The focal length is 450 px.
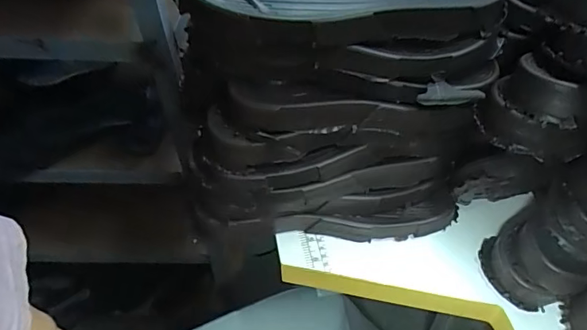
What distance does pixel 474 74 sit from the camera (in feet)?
1.36

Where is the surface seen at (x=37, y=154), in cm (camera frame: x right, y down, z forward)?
(-39.3, -1.7, 74.2)

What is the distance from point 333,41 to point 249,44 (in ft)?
0.23

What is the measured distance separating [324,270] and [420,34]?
25.4 cm

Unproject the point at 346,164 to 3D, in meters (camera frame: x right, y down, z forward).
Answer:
(0.054, -0.001, 0.443)

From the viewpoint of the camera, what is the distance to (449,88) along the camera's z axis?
1.335 ft

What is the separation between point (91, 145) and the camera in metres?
0.75

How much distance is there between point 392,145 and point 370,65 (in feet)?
0.30

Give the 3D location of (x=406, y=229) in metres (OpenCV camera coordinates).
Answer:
(0.123, 0.070, 0.476)

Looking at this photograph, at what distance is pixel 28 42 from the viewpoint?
1.892ft

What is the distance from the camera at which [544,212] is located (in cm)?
41.6

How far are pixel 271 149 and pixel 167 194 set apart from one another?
1.238ft

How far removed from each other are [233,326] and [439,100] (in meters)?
0.37

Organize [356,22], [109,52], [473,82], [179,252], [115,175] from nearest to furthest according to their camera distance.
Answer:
[356,22], [473,82], [109,52], [115,175], [179,252]

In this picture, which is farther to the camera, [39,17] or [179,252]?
[179,252]

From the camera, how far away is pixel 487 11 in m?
0.39

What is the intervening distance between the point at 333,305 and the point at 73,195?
0.46m

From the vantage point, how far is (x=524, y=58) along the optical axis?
1.249ft

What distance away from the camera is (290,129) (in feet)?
1.36

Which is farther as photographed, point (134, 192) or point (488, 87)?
point (134, 192)

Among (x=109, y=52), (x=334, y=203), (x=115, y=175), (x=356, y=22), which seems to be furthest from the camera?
(x=115, y=175)

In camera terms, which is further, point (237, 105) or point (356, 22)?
point (237, 105)

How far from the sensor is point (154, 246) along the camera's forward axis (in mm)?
844
